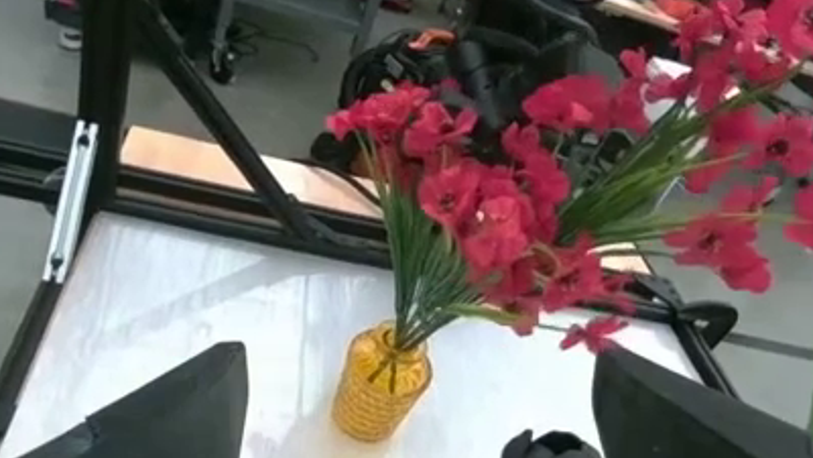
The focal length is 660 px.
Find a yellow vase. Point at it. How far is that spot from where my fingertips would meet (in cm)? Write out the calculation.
Where the fingertips would meet: at (426, 365), depth ≈ 10.9 cm
Yellow vase: at (385, 381), depth ≈ 52.4 cm
Ahead = object depth − fingertip depth = 52.4 − 10.9 = 41.5 cm
Right of the fingertips ≈ 0.7 cm
Down from the fingertips ≈ 8.4 cm
Distance = √(ahead² + right² + down²) = √(41.5² + 0.7² + 8.4²) = 42.3 cm
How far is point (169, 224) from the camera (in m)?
0.703
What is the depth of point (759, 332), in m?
2.593
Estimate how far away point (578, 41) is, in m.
0.409
